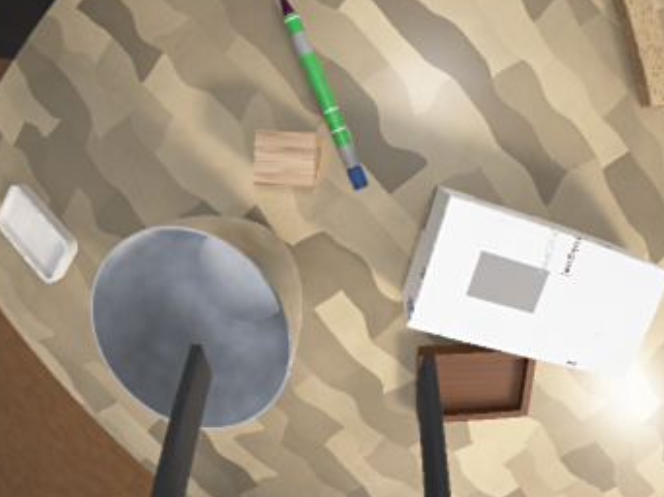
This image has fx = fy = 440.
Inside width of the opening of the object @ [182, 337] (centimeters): 9.6
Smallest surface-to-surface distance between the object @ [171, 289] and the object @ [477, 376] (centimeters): 8.1
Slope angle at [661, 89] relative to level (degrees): 1
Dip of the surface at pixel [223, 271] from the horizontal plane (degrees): 0
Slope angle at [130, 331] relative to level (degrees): 85
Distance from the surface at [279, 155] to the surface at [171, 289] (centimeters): 10.5
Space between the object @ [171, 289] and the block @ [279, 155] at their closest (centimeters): 1.9
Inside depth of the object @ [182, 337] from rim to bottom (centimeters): 9.6
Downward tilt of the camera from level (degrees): 75
